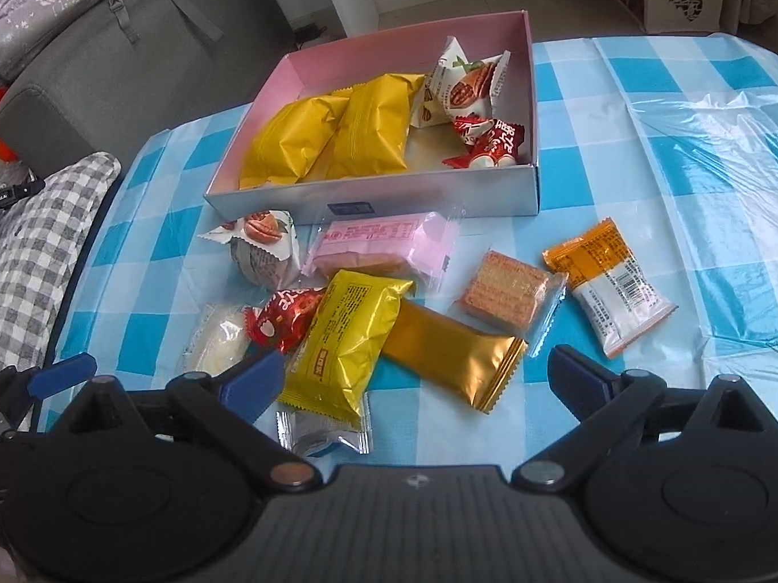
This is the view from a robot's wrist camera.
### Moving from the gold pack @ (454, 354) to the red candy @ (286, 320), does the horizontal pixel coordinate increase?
No.

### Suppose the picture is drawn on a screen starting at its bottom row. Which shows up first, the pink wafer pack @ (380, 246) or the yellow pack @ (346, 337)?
The yellow pack.

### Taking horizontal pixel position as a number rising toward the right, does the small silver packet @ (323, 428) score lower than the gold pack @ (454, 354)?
Yes.

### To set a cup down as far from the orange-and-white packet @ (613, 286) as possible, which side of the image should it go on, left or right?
Left.

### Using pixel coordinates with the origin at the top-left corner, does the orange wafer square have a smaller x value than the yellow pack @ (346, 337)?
No.

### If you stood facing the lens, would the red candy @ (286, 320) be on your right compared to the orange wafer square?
Yes.

